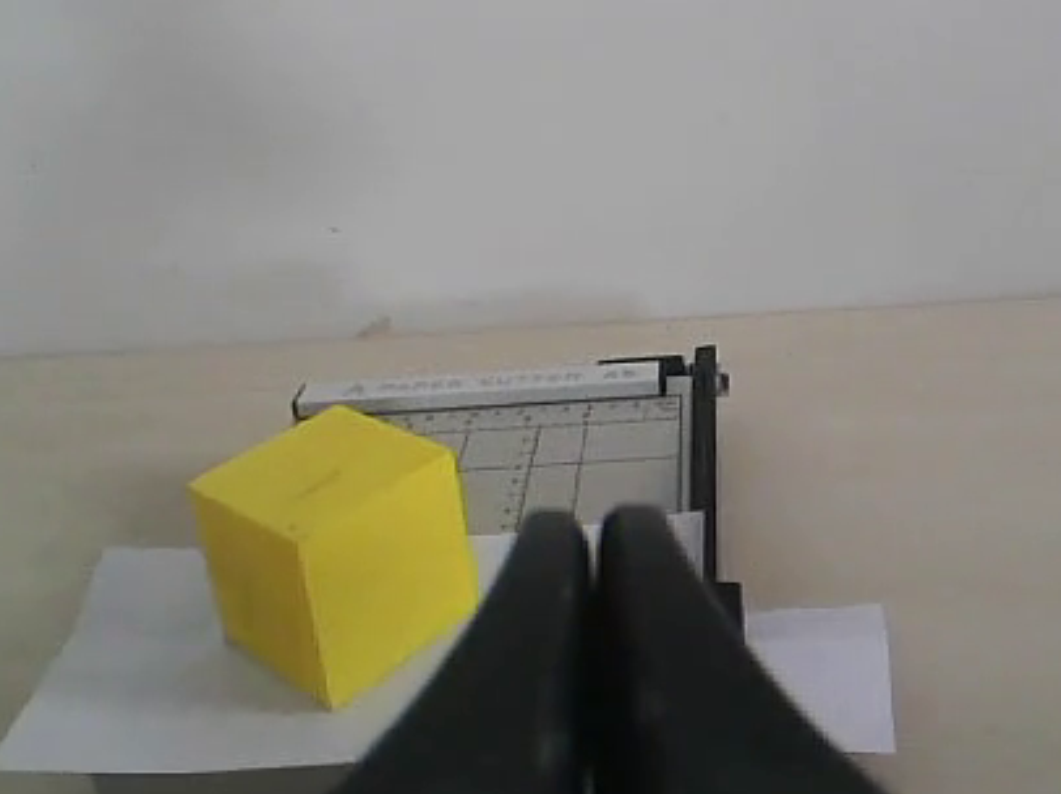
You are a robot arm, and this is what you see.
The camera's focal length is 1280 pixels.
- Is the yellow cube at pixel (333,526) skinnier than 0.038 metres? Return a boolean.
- false
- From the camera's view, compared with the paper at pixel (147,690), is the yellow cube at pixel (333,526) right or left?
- right
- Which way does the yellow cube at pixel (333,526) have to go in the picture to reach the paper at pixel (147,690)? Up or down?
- down
